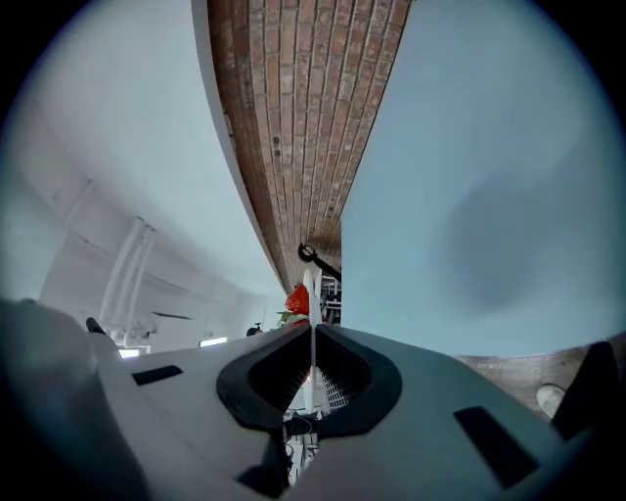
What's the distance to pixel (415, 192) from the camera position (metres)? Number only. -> 0.285
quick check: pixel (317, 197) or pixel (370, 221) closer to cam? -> pixel (370, 221)
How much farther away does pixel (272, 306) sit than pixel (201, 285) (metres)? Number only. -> 1.616
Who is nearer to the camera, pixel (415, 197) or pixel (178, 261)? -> pixel (415, 197)
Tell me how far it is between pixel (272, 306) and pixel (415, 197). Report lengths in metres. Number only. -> 4.457
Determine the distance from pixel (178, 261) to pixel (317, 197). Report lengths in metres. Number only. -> 2.419
